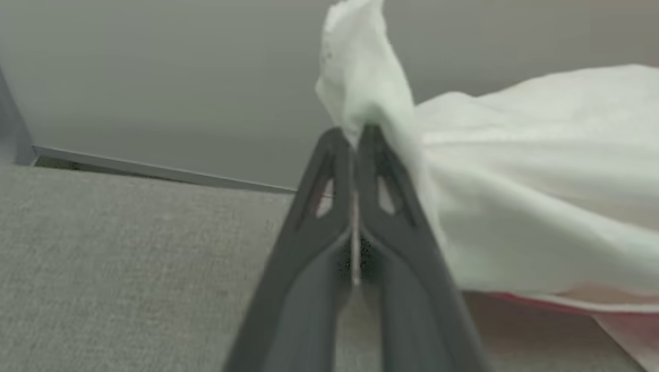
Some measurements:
Seen from the camera, the surface at column 299, row 136 lies at a depth of 496 mm.
The surface at column 142, row 210 lies at roughly 233 mm from the camera.
Measured from the camera, the surface at column 186, row 0 is 394 mm away.
The surface at column 186, row 0 and the surface at column 571, row 22 sit about 275 mm from each other.
Between the surface at column 69, row 264 and the surface at column 571, row 22, the one lying at greater depth is the surface at column 571, row 22.
From the surface at column 69, row 264 to the surface at column 197, row 322 it is 54 mm.
